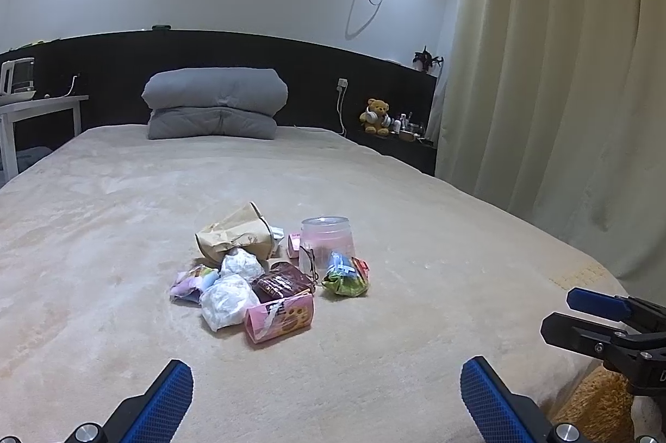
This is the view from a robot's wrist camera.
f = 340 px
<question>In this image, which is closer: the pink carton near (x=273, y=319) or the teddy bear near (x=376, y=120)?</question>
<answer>the pink carton</answer>
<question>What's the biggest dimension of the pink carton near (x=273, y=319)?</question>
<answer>0.07 metres</answer>
